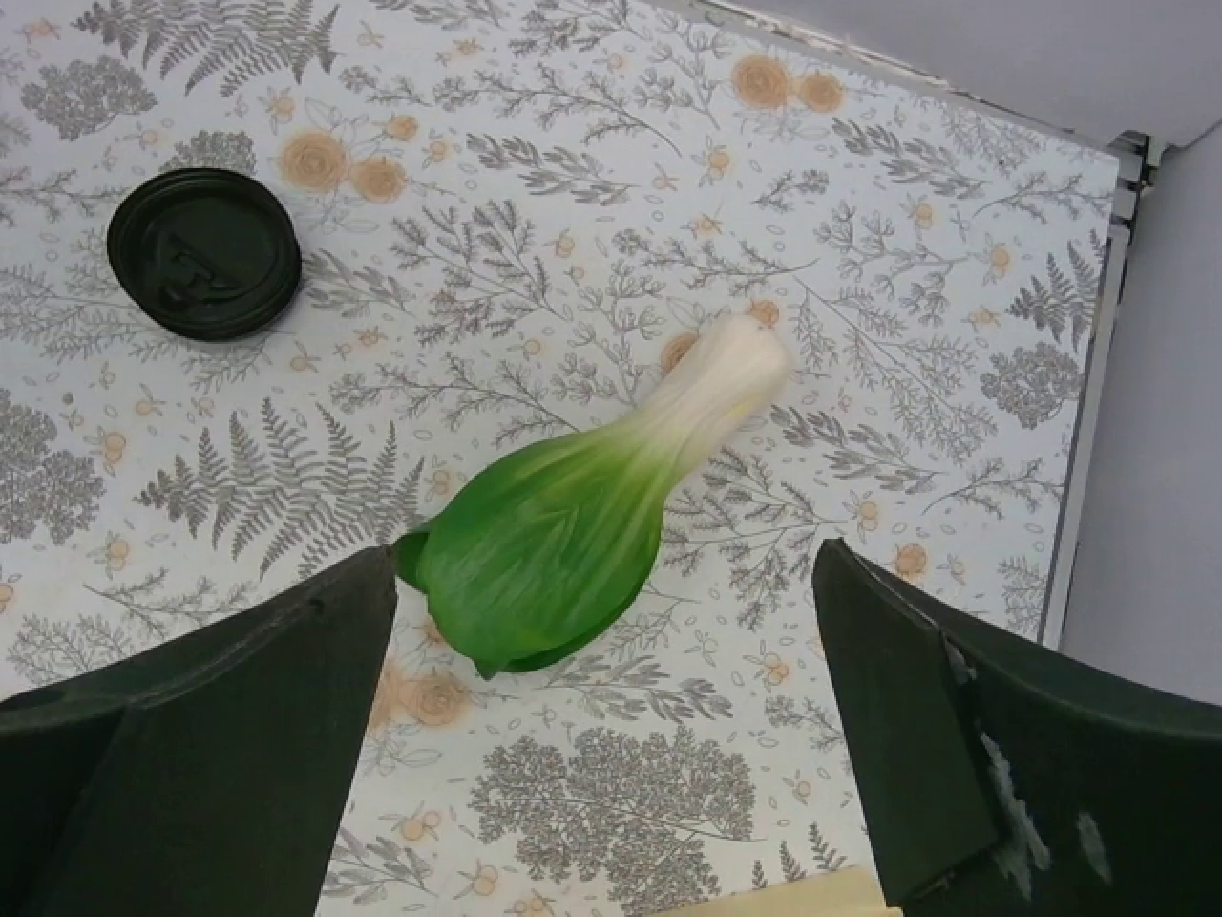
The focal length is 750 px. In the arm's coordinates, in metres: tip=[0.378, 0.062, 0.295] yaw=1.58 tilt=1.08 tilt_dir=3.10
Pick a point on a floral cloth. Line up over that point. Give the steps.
Floral cloth: pixel (531, 190)
Where the gripper would land: (570, 598)
Error right in the picture ≈ -0.026 m
Error up in the picture ≈ 0.251 m
Picture right, in the arm's axes = (cos(yaw), sin(yaw)) = (cos(1.58), sin(1.58)) = (-0.009, 1.000)
Picture up, in the arm's axes = (-sin(yaw), cos(yaw)) = (-1.000, -0.009)
Move = error right × picture right + error up × picture up = -0.026 × (-0.009, 1.000) + 0.251 × (-1.000, -0.009) = (-0.251, -0.028) m
New position = tip + move = (0.378, 0.062) + (-0.251, -0.028) = (0.127, 0.034) m
Length of the move = √((-0.251)² + (-0.028)²) = 0.253 m
Lined up before moving (within 0.02 m)? 0.253 ≥ 0.02, so no
